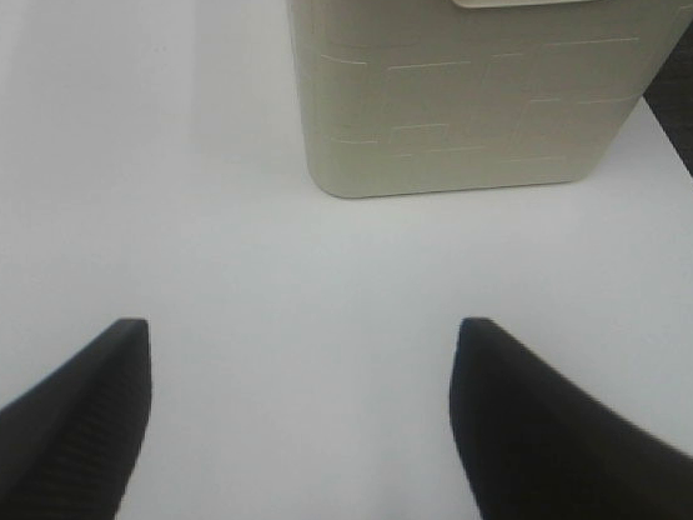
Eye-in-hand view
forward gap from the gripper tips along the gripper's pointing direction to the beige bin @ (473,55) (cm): 24
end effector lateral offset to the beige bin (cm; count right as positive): 10
